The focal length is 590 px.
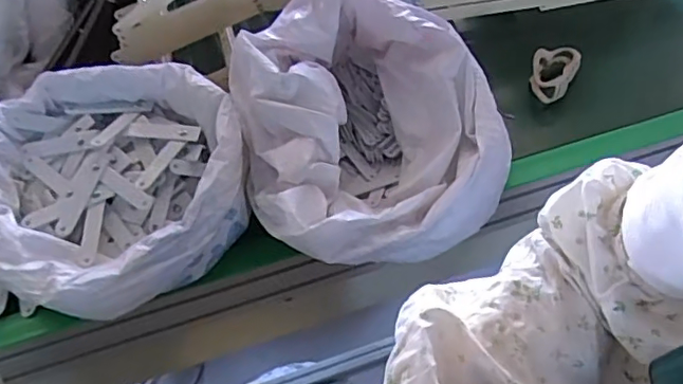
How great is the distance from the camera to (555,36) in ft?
3.258

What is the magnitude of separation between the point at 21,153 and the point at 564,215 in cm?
62.9

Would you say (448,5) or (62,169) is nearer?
(62,169)

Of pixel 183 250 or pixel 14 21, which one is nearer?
pixel 183 250

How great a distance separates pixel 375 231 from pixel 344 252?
41 mm

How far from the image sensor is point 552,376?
34.4 centimetres

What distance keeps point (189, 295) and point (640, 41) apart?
0.762 meters

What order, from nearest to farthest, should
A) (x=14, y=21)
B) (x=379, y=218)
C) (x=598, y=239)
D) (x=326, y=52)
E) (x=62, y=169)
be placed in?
(x=598, y=239) → (x=379, y=218) → (x=62, y=169) → (x=326, y=52) → (x=14, y=21)

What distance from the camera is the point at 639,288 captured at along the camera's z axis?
1.060ft

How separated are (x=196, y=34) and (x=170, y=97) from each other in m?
0.274

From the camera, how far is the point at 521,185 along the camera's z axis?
0.736m

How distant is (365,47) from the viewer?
83.7 centimetres

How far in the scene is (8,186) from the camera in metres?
0.690

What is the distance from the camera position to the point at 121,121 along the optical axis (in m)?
0.716

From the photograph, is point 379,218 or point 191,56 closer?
point 379,218

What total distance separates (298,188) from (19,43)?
23.24 inches

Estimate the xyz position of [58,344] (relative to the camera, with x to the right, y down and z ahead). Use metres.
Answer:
(-0.320, 0.173, 0.730)

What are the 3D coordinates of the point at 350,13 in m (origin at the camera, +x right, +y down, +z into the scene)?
(0.013, -0.243, 0.797)

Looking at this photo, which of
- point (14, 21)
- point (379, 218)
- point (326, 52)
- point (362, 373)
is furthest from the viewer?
point (362, 373)

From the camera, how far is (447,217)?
0.648m

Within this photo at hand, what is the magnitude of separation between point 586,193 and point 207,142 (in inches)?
19.15

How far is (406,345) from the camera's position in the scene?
333 mm

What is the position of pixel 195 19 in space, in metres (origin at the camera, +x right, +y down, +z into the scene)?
(-0.224, -0.268, 0.936)
